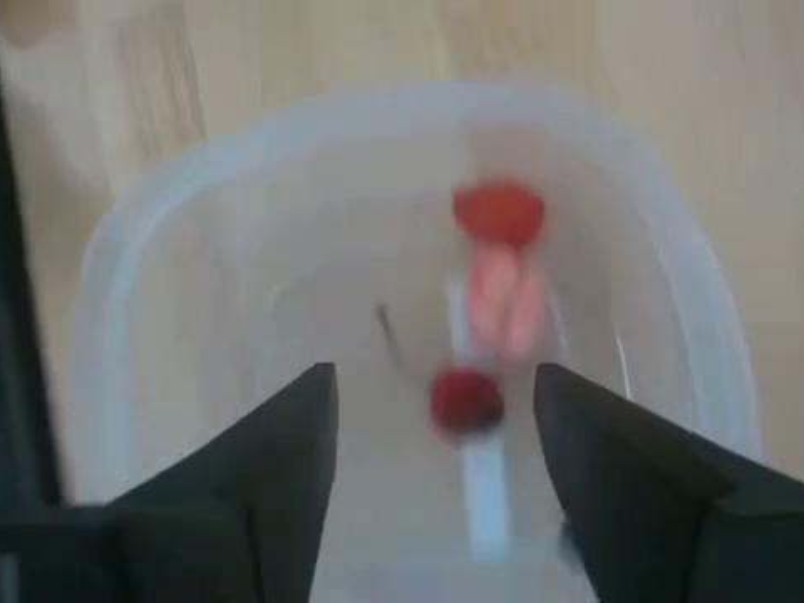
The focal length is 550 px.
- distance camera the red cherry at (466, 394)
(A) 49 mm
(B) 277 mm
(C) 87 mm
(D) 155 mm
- (D) 155 mm
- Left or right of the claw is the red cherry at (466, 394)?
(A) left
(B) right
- (B) right
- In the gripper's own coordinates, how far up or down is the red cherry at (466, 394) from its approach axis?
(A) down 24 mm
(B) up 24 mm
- (A) down 24 mm
